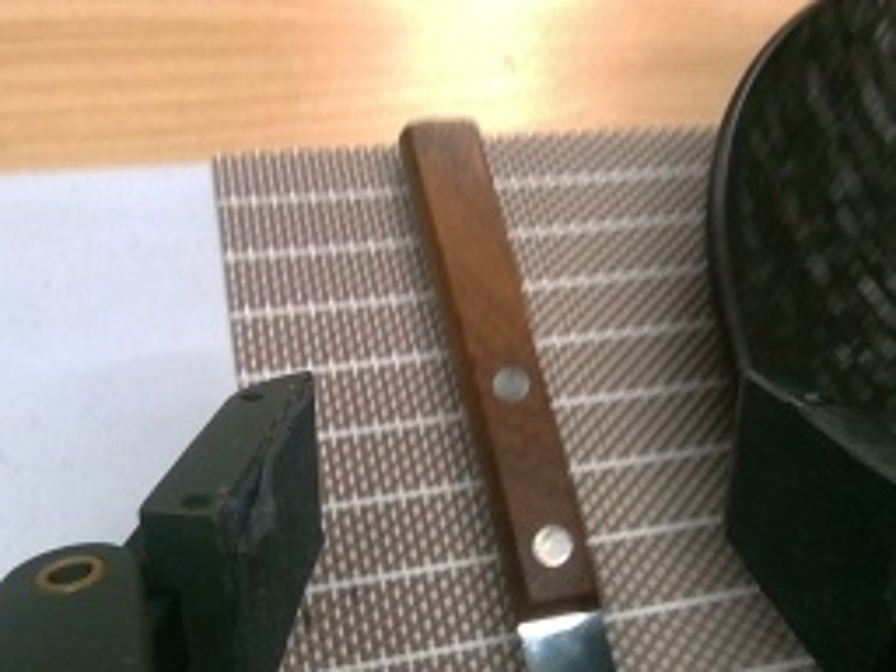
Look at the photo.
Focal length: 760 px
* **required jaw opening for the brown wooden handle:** 13 mm
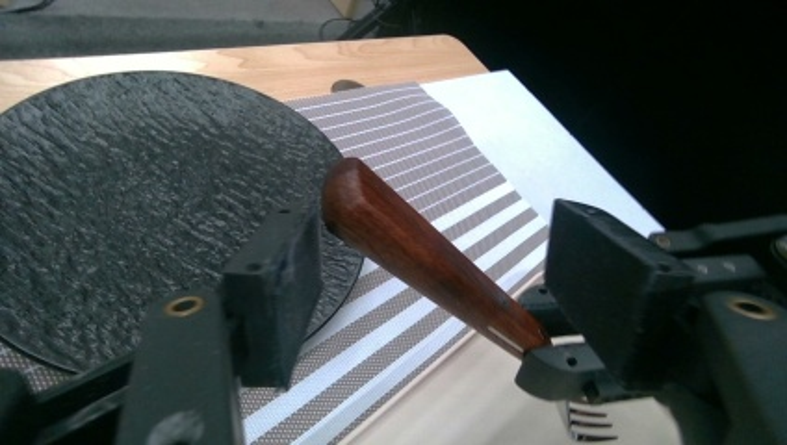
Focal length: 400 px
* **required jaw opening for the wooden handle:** 16 mm
